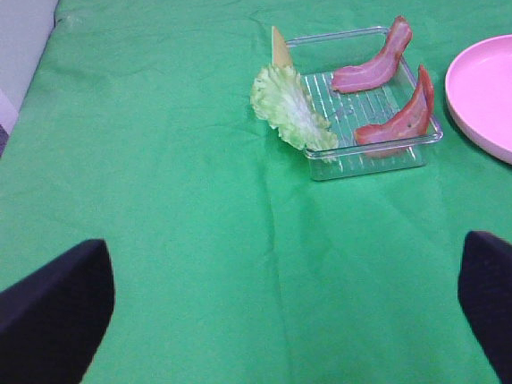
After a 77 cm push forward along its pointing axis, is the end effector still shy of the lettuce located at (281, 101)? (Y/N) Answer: N
